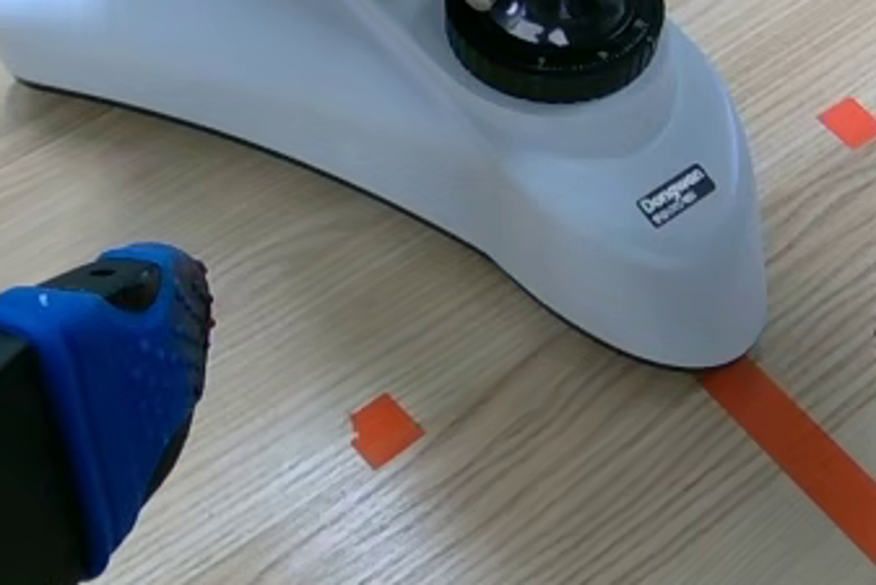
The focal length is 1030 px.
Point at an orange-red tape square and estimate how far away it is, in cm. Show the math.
Position in the image: (383, 430)
Edges: (354, 449), (407, 411)
Size in the image = √((407 - 354)² + (449 - 411)²) = 65 px
Physical size ≈ 2.0 cm
Distance from the camera = focal length · physical size / size in the image = 1030 · 2.0 / 65 = 31.7 cm
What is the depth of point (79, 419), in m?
0.10
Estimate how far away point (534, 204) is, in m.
0.29
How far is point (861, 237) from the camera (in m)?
0.36
